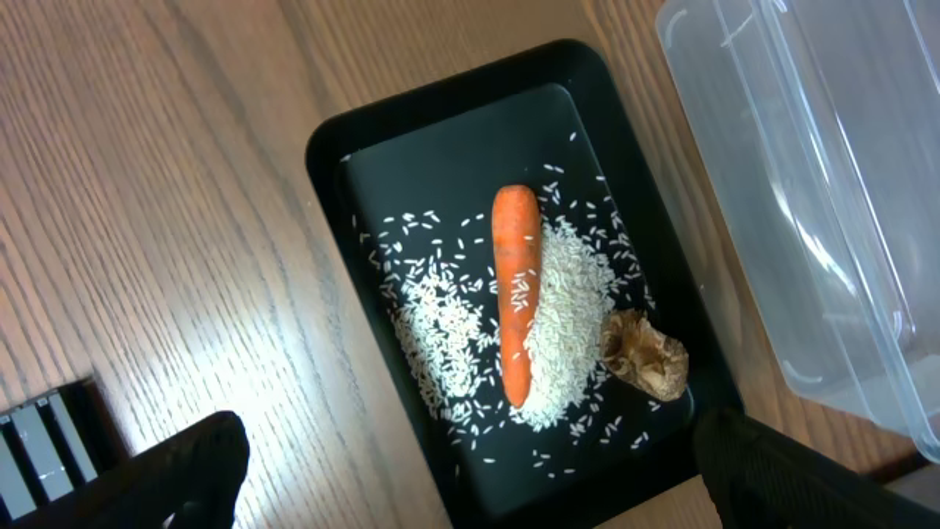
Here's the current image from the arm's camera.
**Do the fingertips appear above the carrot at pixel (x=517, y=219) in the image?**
No.

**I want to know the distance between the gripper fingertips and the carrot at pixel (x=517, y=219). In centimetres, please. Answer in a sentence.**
I estimate 20.6cm.

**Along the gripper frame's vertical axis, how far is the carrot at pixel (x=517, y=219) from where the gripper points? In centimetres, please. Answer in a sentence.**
Shift 3.1cm down.

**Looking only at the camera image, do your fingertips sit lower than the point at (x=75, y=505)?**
No.

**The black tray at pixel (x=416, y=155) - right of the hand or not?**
No

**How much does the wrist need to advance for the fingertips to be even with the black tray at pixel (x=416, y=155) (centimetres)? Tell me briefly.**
About 23.7cm, forward only.

